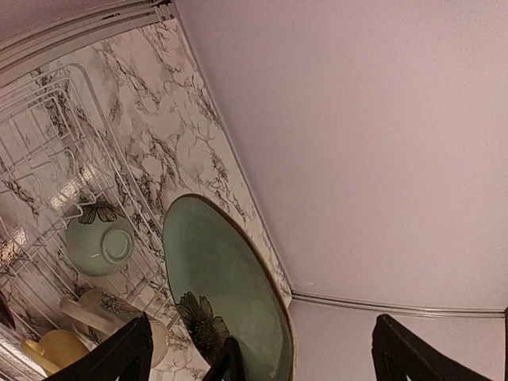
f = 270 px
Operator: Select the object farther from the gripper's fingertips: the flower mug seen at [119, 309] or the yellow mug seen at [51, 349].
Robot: yellow mug
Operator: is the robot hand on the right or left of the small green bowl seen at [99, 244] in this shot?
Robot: right
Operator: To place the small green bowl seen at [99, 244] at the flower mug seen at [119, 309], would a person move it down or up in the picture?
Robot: down
